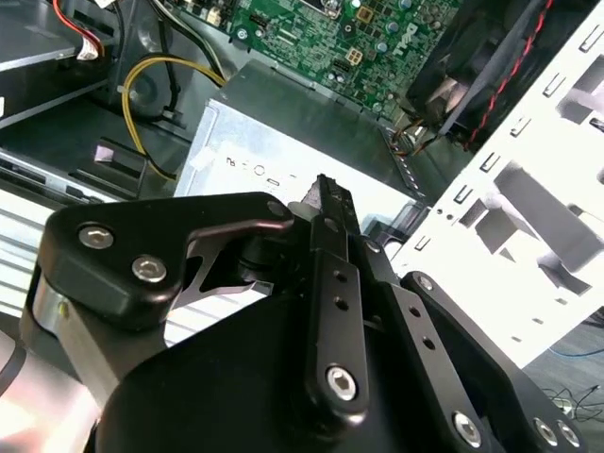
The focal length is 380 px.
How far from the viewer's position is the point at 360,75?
1.058ft

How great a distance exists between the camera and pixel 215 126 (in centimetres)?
20.7

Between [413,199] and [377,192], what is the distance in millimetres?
23

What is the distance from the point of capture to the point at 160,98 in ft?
1.147

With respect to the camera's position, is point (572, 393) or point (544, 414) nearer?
point (544, 414)

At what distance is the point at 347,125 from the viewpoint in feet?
0.961

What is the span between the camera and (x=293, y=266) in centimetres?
11.4

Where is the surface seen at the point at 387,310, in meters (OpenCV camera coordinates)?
(0.022, 0.023, 0.096)

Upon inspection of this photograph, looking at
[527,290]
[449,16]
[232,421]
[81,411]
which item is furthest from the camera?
[527,290]

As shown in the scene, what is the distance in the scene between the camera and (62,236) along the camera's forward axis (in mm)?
72

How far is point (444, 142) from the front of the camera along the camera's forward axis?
0.261m

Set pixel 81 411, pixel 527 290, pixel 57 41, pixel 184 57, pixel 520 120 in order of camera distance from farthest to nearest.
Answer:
pixel 527 290
pixel 81 411
pixel 184 57
pixel 57 41
pixel 520 120

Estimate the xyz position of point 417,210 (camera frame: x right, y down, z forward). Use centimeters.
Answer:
(7.1, -0.8, 22.8)

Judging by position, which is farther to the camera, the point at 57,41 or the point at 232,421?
the point at 57,41

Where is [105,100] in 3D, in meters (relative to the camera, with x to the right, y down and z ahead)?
(-0.182, -0.114, 0.345)

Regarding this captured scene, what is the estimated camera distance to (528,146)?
358 millimetres

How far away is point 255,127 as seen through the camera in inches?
8.13

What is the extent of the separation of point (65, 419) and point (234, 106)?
0.392m

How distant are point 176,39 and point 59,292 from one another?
309 millimetres

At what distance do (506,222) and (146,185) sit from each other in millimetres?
342

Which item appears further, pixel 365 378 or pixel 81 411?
pixel 81 411

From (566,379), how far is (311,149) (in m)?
2.222

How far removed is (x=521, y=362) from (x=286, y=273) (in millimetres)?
554
